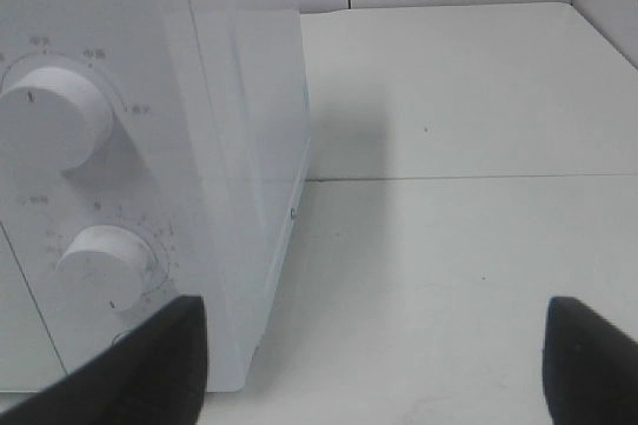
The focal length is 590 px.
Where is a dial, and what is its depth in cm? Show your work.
Pixel: (55, 114)
Edges: (57, 66), (57, 170)
Apparent size = 170 - 66 = 104 px
Actual size ≈ 4.0 cm
Depth = focal length · actual size / apparent size = 590 · 4.0 / 104 = 22.7 cm
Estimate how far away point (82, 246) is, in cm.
25.1
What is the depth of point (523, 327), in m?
0.376
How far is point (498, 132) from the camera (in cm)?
62.0
